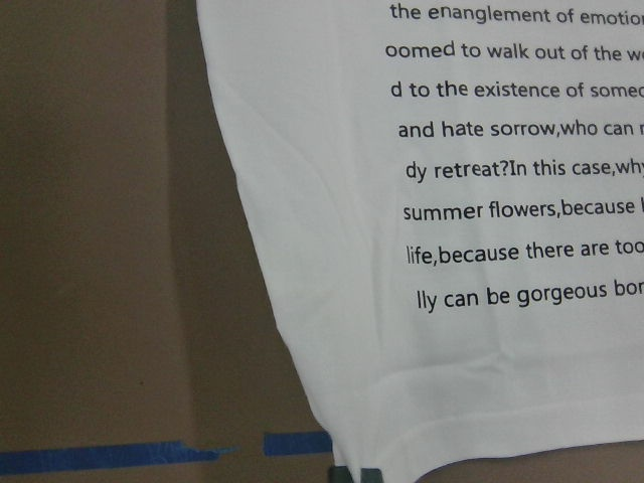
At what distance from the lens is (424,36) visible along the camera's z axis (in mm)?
250

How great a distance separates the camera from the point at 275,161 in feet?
0.732

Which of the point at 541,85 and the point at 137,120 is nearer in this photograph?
the point at 137,120

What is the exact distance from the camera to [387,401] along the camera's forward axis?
217 millimetres

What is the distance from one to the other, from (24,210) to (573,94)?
0.942 ft

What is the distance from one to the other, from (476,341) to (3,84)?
0.860ft

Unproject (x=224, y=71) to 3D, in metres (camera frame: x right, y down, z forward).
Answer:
(-0.048, -0.085, 0.232)

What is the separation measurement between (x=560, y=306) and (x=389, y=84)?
0.476 feet

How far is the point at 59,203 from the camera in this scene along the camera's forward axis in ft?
0.723

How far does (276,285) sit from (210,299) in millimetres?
38

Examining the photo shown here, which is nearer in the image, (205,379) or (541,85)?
(205,379)

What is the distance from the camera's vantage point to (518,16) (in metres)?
0.258

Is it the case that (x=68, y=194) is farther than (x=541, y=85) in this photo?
No

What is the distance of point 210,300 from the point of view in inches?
8.80

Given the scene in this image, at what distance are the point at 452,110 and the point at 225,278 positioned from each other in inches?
5.74

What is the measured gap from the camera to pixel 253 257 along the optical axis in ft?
0.752

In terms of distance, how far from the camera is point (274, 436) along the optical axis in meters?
0.218

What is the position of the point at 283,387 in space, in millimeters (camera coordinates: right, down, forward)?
(-19, 68, 223)

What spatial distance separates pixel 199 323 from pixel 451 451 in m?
0.135

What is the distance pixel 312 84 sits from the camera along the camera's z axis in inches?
9.37

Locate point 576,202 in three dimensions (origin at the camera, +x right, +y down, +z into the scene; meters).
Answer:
(0.135, -0.022, 0.248)
